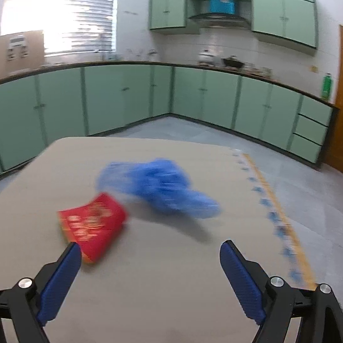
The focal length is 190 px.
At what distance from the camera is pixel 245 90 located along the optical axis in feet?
6.36

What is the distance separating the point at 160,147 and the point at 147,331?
407 millimetres

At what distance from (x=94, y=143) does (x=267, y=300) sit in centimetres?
50.9

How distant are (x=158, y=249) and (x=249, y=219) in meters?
0.15

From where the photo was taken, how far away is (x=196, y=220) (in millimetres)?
275

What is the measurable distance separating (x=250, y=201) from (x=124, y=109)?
1904 millimetres

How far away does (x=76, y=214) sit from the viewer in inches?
9.10

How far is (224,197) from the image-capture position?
1.070 ft

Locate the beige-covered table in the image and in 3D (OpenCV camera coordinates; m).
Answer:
[150, 304], at (-0.018, 0.134, 0.159)

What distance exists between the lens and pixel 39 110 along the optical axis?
120.3 cm

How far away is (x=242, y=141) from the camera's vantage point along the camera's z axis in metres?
2.09

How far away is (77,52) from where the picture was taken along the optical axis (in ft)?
5.51

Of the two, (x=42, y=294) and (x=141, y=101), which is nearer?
(x=42, y=294)

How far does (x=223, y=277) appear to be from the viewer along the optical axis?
0.638 ft

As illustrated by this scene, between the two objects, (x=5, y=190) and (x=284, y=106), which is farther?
(x=284, y=106)

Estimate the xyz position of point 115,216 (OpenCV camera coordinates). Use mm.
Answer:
(-66, 53, 214)

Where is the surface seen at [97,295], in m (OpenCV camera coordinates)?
(-0.075, 0.128, 0.158)

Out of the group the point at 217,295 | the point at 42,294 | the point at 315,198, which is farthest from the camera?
the point at 315,198
